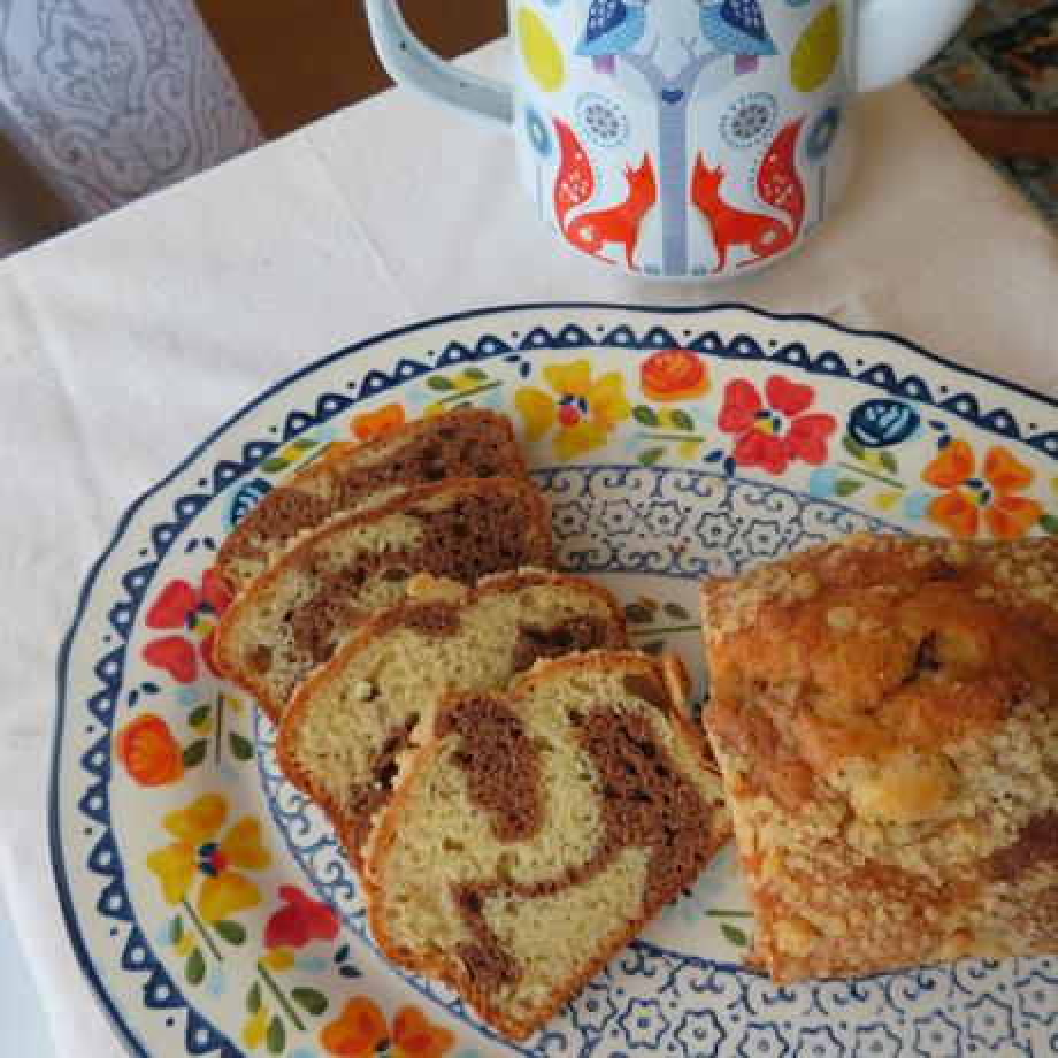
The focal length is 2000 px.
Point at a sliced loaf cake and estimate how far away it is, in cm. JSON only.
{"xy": [541, 831], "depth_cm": 49.6}
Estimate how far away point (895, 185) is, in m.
0.588
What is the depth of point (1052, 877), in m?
0.442
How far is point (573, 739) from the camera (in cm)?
50.1
